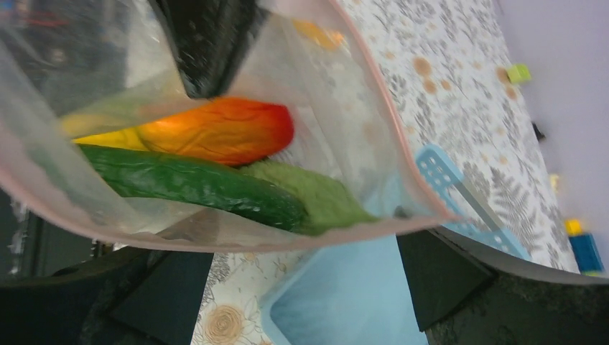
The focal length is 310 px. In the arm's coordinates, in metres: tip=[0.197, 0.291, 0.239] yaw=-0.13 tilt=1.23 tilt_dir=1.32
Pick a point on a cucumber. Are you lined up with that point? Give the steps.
Cucumber: pixel (187, 183)
Where the gripper would land, going straight down: (292, 223)
Gap right in the picture ≈ -0.057 m
Gap up in the picture ≈ 0.016 m
Picture right, in the arm's axes = (cos(yaw), sin(yaw)) = (cos(-0.13), sin(-0.13)) = (0.992, -0.130)
Picture up, in the arm's axes = (-sin(yaw), cos(yaw)) = (0.130, 0.992)
Move = gap right · picture right + gap up · picture up = -0.057 · (0.992, -0.130) + 0.016 · (0.130, 0.992) = (-0.054, 0.023) m
Target = tip + move = (0.197, 0.291) + (-0.054, 0.023) = (0.143, 0.314) m
Length of the move = √((-0.054)² + 0.023²) = 0.059 m
Lined up (within 0.02 m)? 0.059 ≥ 0.02, so no
